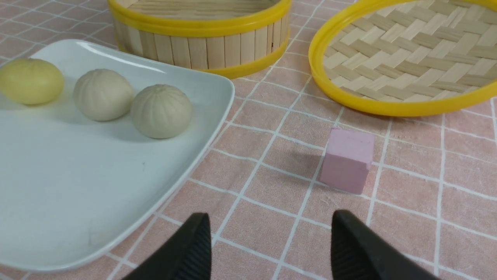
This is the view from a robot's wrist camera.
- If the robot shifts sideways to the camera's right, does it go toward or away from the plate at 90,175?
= away from
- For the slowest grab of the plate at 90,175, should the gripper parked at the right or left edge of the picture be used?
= right
